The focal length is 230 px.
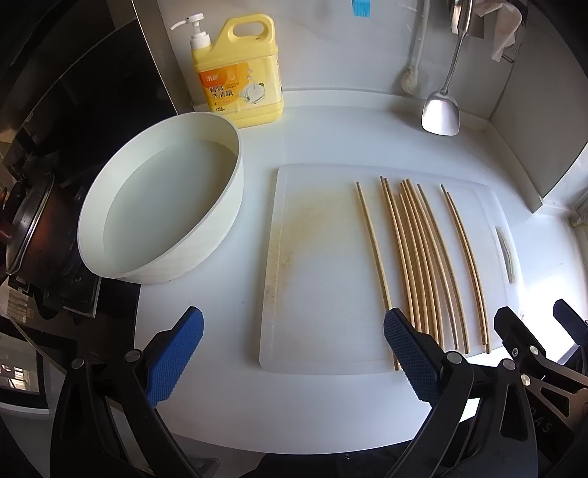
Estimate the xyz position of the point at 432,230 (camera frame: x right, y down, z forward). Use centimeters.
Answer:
(18.3, -2.1, 25.8)

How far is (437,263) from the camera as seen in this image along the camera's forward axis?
237 mm

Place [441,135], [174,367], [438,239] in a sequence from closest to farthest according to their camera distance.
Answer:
[174,367] < [438,239] < [441,135]

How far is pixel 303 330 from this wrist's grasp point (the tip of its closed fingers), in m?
0.108

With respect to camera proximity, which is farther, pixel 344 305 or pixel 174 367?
pixel 344 305

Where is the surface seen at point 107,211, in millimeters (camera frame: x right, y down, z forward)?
(-335, -61, 300)

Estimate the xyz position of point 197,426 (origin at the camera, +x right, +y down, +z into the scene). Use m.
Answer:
(-0.114, 0.212, 0.184)

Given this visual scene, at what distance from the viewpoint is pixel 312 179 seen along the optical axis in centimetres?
30.6

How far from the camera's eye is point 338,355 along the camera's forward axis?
0.210 meters

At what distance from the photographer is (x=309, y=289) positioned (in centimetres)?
24.2

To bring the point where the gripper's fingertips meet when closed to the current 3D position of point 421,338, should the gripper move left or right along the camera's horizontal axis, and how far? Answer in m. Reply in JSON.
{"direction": "right", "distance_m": 0.053}

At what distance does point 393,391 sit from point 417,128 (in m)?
0.466

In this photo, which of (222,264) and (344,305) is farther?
(222,264)

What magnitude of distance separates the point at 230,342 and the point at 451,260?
289 mm

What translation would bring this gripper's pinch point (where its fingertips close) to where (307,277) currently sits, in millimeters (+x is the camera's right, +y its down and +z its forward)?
(15, -1, 117)

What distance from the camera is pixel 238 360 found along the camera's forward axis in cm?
22.1

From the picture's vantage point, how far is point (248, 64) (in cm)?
26.5

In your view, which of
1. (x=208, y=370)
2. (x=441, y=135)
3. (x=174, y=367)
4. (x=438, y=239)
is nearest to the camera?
(x=174, y=367)

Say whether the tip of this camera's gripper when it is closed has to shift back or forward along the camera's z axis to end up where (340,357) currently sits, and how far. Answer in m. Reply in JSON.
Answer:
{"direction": "forward", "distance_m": 0.078}

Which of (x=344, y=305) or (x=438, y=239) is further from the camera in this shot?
(x=438, y=239)

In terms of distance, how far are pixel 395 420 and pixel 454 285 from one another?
0.173 metres

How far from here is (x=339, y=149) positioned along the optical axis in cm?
34.6

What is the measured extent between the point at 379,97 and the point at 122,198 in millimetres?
544

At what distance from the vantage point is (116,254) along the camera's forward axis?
0.263 metres

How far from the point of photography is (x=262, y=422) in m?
0.187

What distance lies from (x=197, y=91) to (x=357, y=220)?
42.7 centimetres

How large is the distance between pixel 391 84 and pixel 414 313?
446mm
